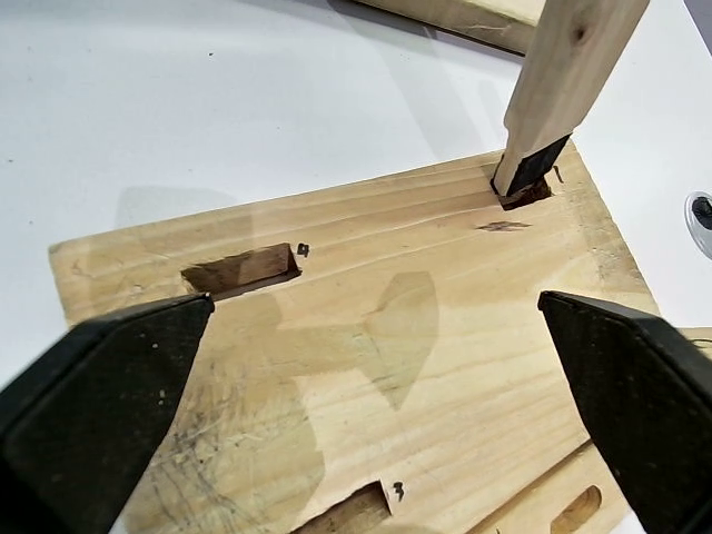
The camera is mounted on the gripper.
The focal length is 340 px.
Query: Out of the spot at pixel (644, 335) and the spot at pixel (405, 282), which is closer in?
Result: I'd say the spot at pixel (644, 335).
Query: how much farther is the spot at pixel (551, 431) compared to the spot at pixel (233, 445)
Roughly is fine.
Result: Estimated 0.03 meters.
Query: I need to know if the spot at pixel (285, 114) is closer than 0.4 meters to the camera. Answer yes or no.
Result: yes
